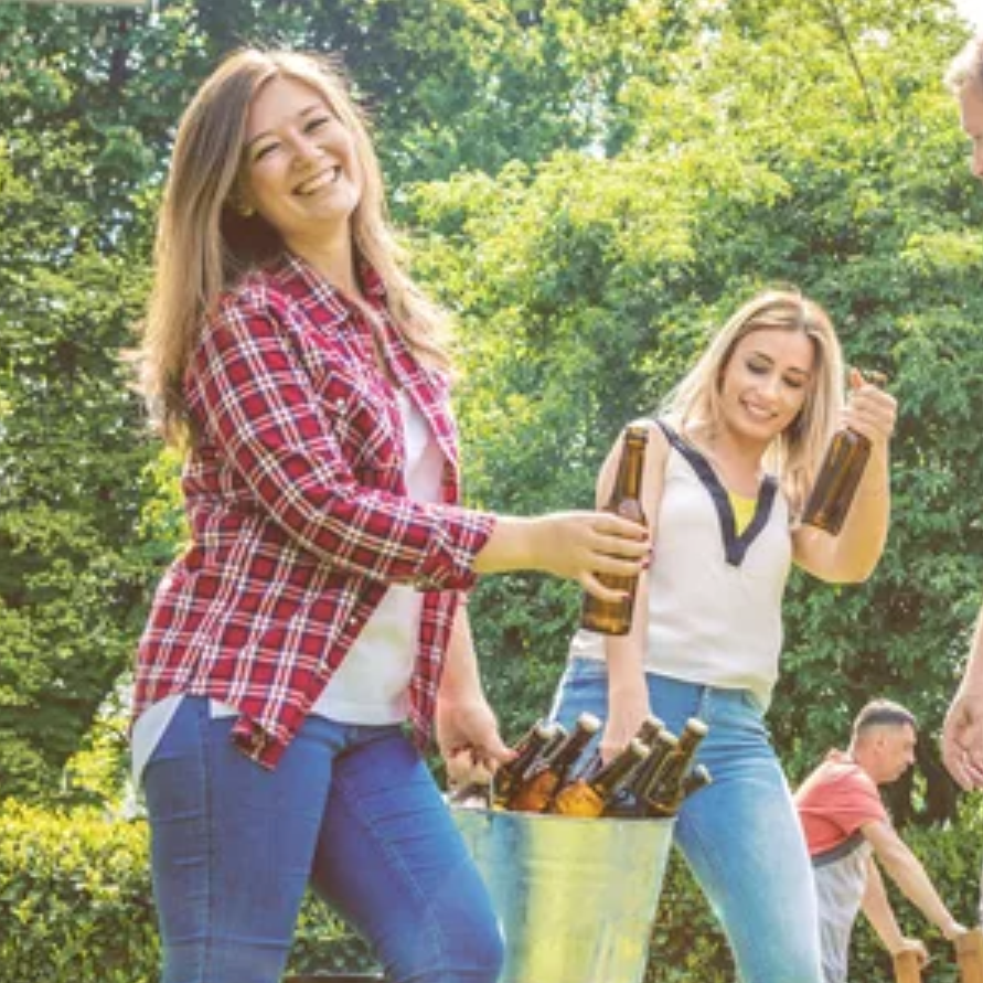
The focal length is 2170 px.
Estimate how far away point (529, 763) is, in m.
3.840
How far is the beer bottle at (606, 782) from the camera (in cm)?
379.1
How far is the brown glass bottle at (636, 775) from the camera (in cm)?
381.8
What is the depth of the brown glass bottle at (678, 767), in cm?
384.0
